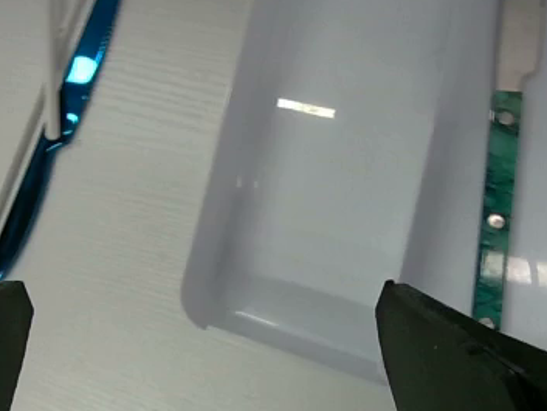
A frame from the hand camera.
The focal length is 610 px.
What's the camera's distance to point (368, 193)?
0.307 metres.
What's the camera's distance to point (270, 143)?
0.319 metres.
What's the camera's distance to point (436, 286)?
0.299 metres.
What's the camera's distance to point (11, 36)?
0.359 metres.
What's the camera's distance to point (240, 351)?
0.324 metres.
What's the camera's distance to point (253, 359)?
0.323 metres.
